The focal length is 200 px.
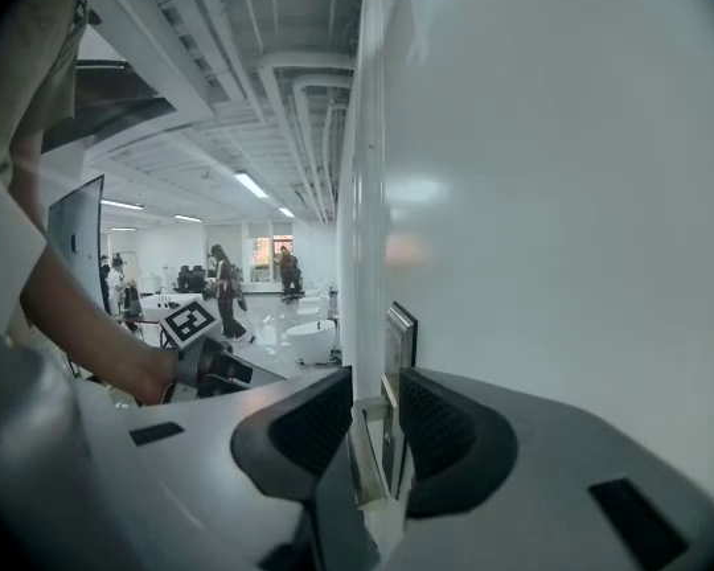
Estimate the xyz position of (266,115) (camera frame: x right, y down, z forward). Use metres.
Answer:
(-0.734, -1.302, 1.186)

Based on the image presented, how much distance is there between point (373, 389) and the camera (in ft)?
1.18

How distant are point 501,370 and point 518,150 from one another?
0.328ft

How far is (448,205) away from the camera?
0.12 meters

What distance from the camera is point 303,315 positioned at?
364.6 centimetres

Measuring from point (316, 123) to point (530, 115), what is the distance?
207.2 centimetres

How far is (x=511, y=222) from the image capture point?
6.9 centimetres

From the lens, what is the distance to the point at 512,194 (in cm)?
6.6

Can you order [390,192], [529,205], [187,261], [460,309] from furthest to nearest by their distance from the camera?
[187,261], [390,192], [460,309], [529,205]

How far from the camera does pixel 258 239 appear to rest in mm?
3972

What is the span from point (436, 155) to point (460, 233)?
0.07 meters

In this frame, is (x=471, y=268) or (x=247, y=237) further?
(x=247, y=237)

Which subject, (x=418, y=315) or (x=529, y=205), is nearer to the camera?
(x=529, y=205)

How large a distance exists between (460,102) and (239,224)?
463.1 centimetres

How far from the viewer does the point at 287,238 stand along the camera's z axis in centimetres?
415.9

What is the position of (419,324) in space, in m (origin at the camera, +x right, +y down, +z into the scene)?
(0.057, 0.036, 0.175)

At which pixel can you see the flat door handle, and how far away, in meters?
(365, 450), 0.168 meters

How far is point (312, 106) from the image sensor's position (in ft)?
4.04
